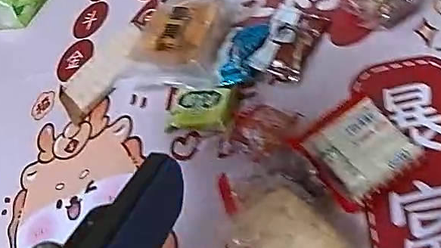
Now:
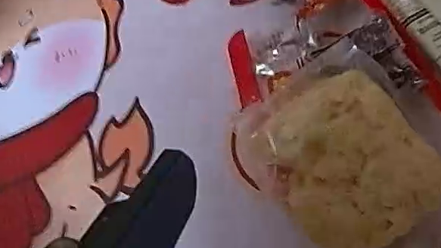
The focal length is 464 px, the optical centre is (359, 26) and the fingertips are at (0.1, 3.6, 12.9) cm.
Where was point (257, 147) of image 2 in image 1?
[236, 240]
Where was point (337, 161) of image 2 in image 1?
[277, 241]
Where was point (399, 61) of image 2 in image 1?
[313, 182]
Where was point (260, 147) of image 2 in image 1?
[237, 240]
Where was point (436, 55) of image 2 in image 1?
[339, 174]
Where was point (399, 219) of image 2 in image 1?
out of view
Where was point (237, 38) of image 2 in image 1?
[222, 178]
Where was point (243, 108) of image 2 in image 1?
[228, 219]
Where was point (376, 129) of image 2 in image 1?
[297, 221]
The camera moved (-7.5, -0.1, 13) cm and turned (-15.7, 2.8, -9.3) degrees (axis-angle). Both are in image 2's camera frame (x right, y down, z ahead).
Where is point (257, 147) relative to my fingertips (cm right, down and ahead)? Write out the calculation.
Same point in image 1: (236, 240)
Lens distortion: too large to triangulate
Depth by eye ≈ 17.8 cm
Right of the camera ≈ -4.1 cm
Down from the camera ≈ 4.8 cm
From the fingertips = (right, down, depth) - fingertips = (-4.1, 4.8, 17.8) - (0.1, 3.6, 12.9) = (-4.2, 1.2, 4.9) cm
Is that point where the fingertips would close? no
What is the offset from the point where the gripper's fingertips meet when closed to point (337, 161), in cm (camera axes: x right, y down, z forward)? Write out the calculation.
Same point in image 1: (277, 241)
Lens distortion: too large to triangulate
Depth by eye ≈ 17.1 cm
Right of the camera ≈ -0.8 cm
Down from the camera ≈ 5.2 cm
From the fingertips = (right, down, depth) - fingertips = (-0.8, 5.2, 17.1) - (0.1, 3.6, 12.9) = (-0.9, 1.6, 4.2) cm
Is that point where the fingertips would close? no
